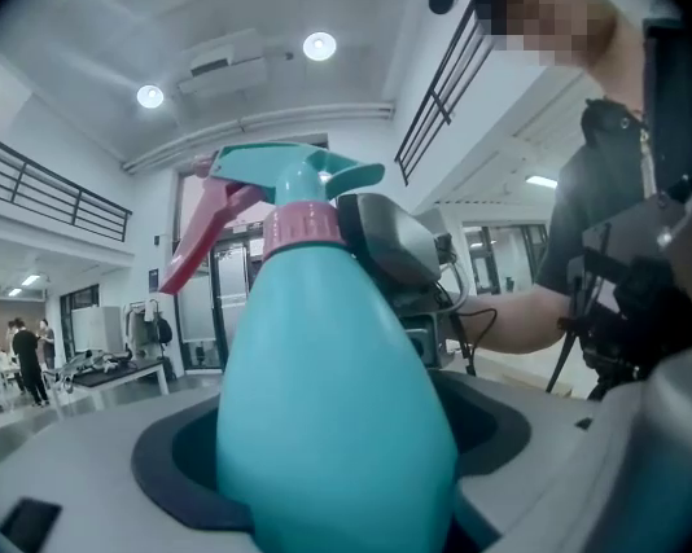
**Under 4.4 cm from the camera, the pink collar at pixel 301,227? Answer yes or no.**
No.

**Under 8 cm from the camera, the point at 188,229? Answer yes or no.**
No.

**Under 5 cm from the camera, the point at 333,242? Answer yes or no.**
No.

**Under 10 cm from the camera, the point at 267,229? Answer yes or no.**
Yes.

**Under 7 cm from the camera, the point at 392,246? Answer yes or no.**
No.

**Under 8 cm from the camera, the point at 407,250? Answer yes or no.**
No.

